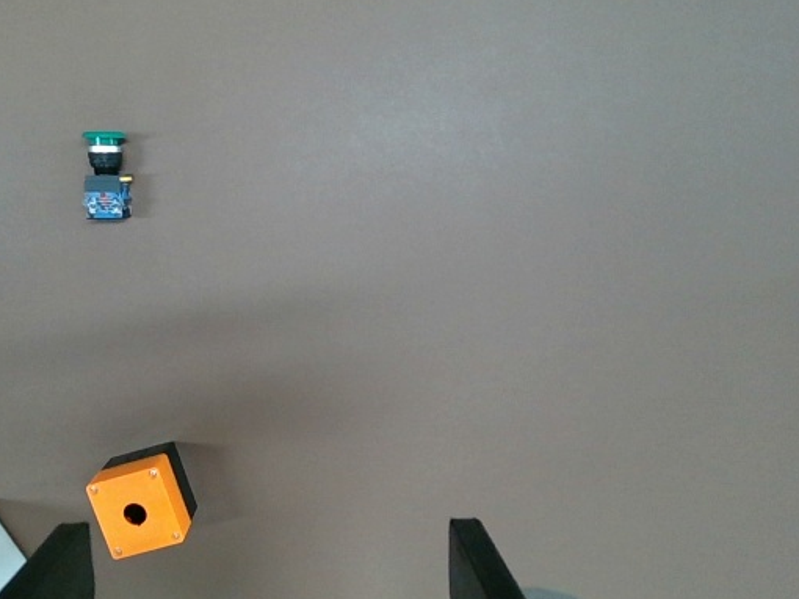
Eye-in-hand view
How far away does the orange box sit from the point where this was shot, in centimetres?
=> Approx. 55.7 cm
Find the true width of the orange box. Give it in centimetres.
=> Approx. 9.2 cm
